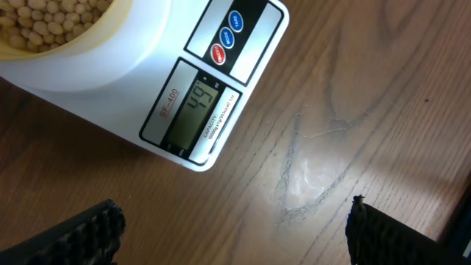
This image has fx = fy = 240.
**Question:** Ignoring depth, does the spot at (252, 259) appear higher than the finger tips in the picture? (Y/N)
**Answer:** N.

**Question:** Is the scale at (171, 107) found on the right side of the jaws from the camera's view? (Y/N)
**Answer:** N

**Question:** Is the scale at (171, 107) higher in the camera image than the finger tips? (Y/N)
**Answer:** Y.

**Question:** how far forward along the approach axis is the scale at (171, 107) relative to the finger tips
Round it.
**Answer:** About 4 inches along the axis.

